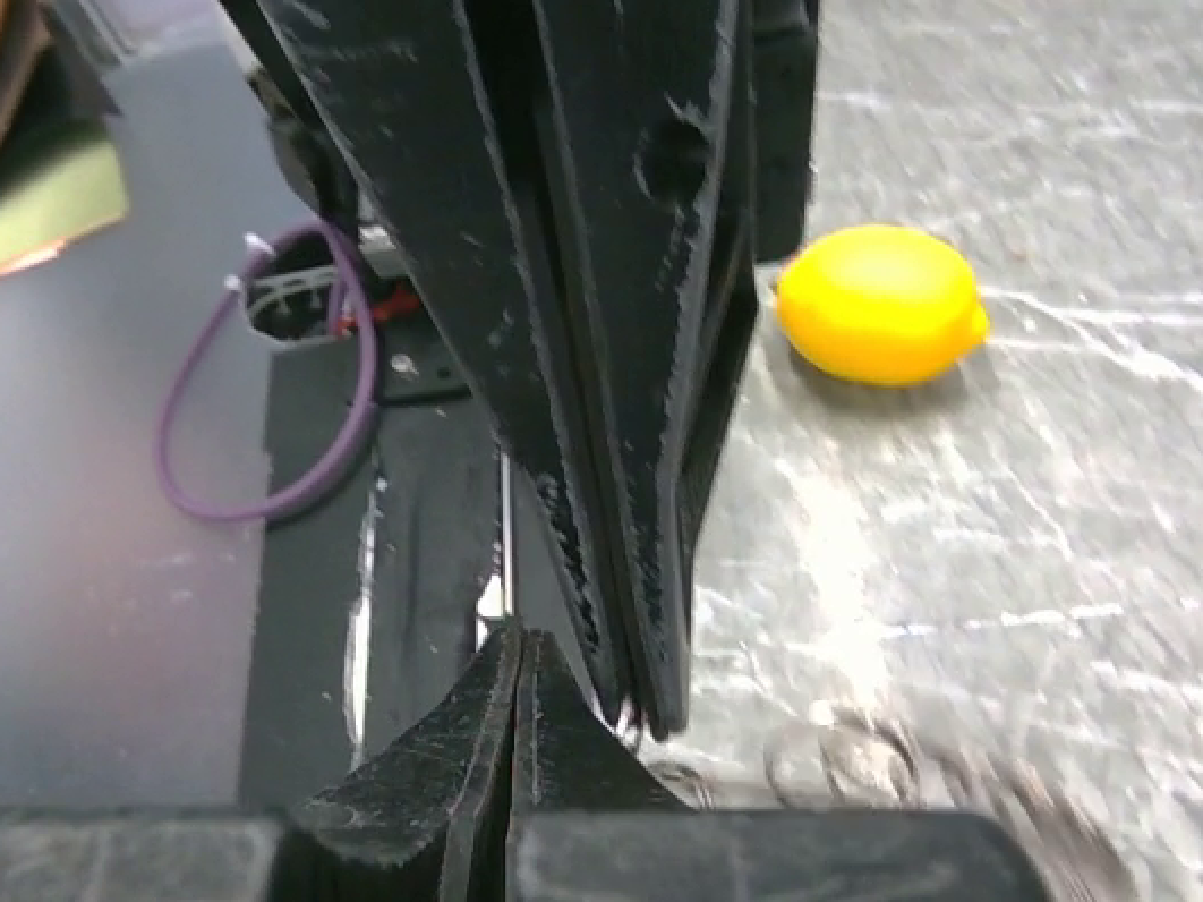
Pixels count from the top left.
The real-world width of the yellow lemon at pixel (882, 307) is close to 0.083 m.
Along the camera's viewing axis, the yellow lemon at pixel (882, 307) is 0.373 m out.
